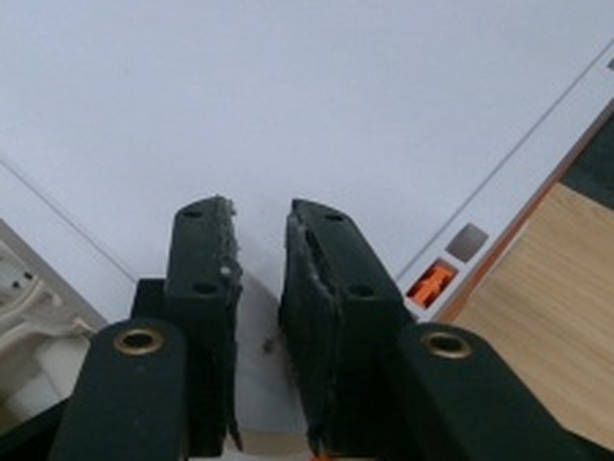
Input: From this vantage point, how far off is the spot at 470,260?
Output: 4.2in from the camera.
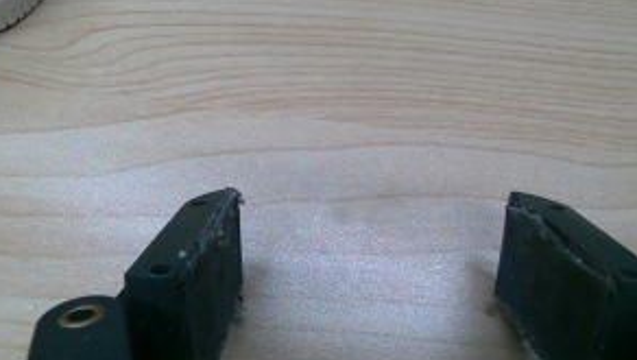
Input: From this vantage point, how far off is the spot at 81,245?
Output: 4.5in from the camera.
